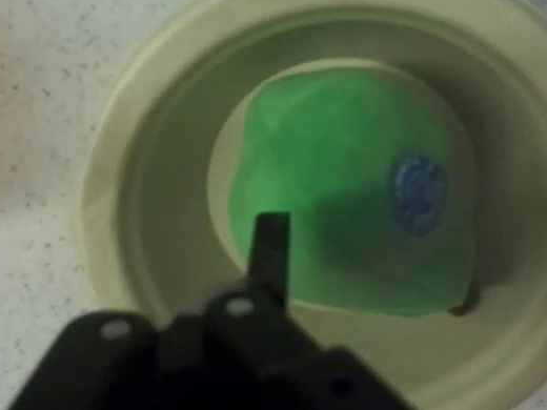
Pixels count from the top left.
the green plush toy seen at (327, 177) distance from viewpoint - 19.0cm
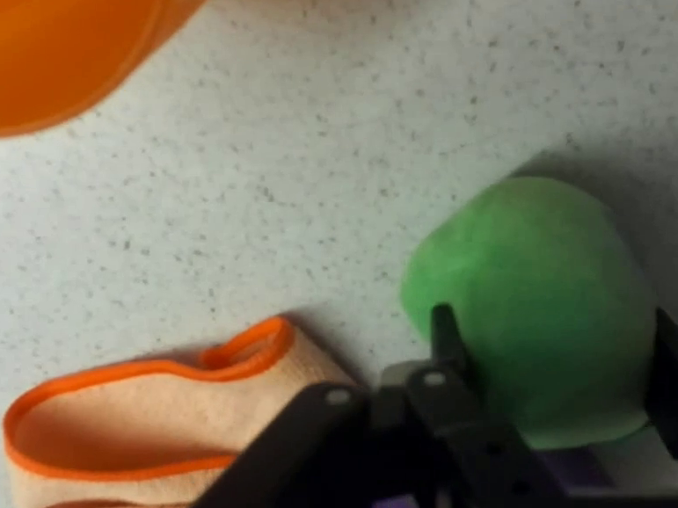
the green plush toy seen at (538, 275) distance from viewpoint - 14.0cm
